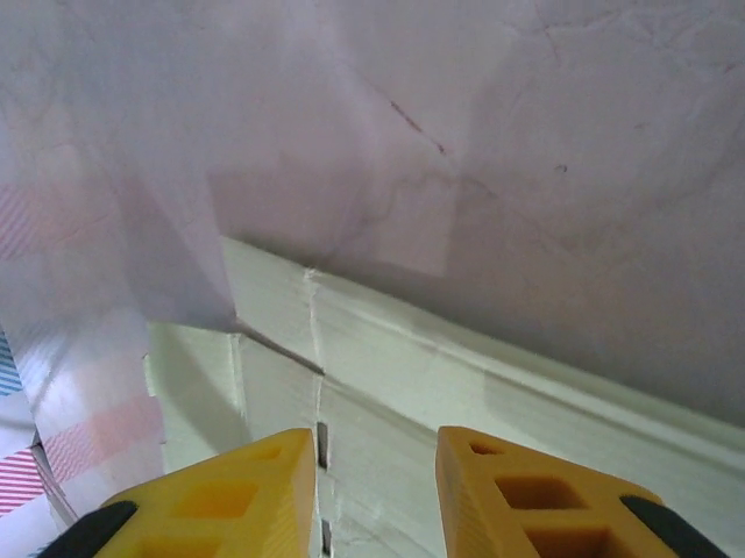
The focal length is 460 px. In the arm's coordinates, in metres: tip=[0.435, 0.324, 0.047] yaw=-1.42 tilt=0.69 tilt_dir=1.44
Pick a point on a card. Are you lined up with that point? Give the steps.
Card: at (466, 396)
Going straight down, the gripper lands at: (442, 397)
Gap right in the image: about 0.006 m
Gap up in the image: about 0.002 m
Image right, in the arm's axes = (cos(yaw), sin(yaw)) = (cos(-1.42), sin(-1.42)) = (0.150, -0.989)
Image up, in the arm's axes = (-sin(yaw), cos(yaw)) = (0.989, 0.150)
Move = gap right * image right + gap up * image up = 0.006 * (0.150, -0.989) + 0.002 * (0.989, 0.150) = (0.003, -0.006) m
Goal = tip + move = (0.435, 0.324) + (0.003, -0.006) = (0.438, 0.318) m
Length of the move = sqrt(0.003^2 + (-0.006)^2) = 0.007 m
Lined up (within 0.02 m)? 0.007 < 0.02, so yes
